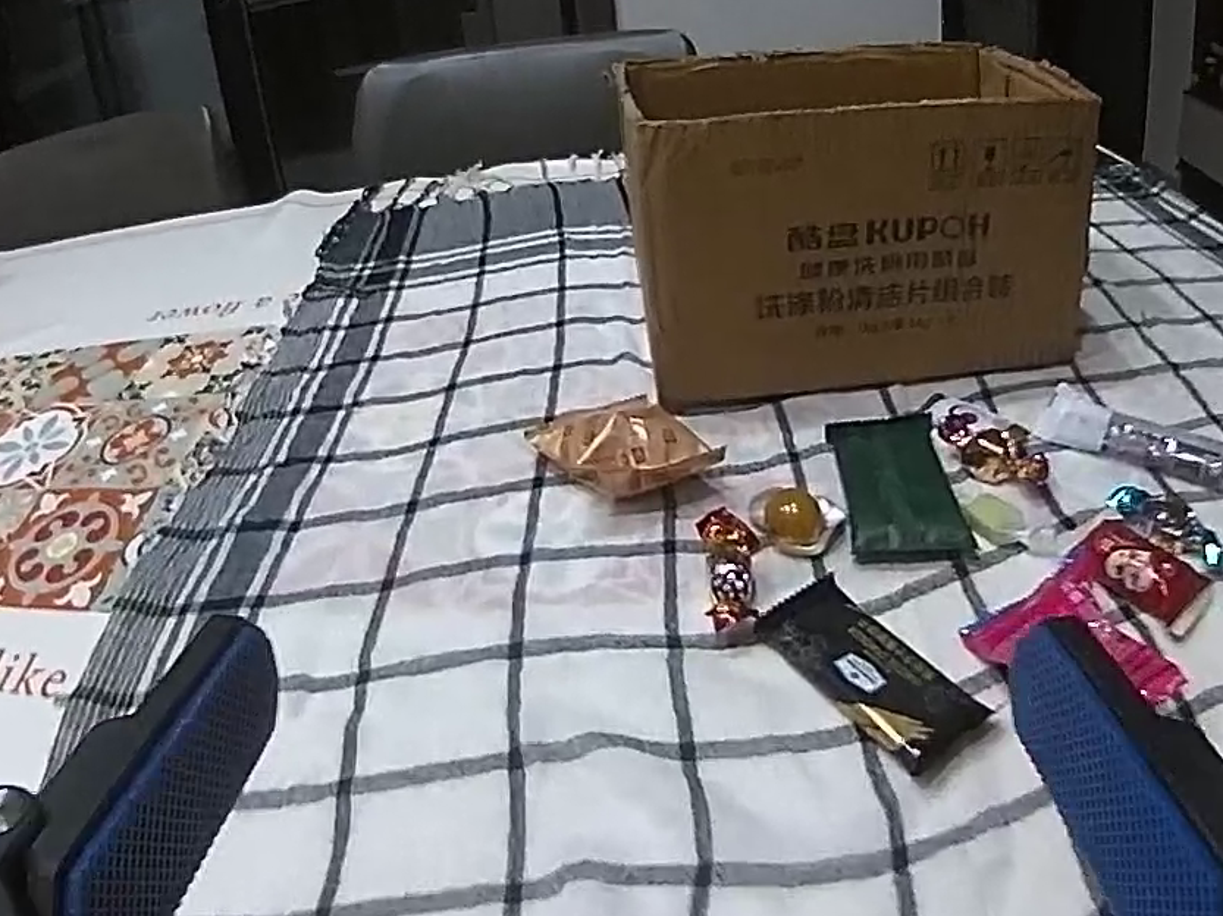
1. With a close-up lens at one fixed working distance, which of the dark green packet at [891, 492] or the open cardboard box at [859, 237] would take less scanning to image completely?
(a) the open cardboard box
(b) the dark green packet
b
2. Which edge should a side-to-side scan start from, right or left, if the gold pastry packet at [633, 448] is meant to come ahead of the dark green packet at [891, 492]?
(a) right
(b) left
b
3. A curtain drawn across the picture starting from the left side would cover which first, the gold pastry packet at [633, 448] or the black packet at [875, 674]?
(a) the gold pastry packet
(b) the black packet
a
4. For someone facing the lens head-on, which arm, right or left, could reach the open cardboard box at [859, 237] without crossing their body?
(a) right
(b) left
b
5. When sorting by increasing size, is it an error if the gold pastry packet at [633, 448] comes later than the open cardboard box at [859, 237]?
(a) yes
(b) no
a
